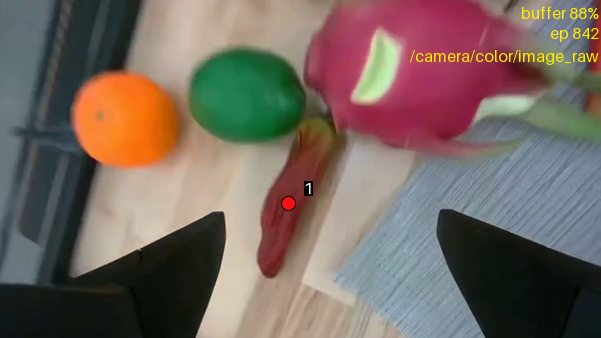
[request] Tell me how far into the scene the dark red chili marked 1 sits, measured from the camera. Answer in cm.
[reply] roughly 22.0 centimeters
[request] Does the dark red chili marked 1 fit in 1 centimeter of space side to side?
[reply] no
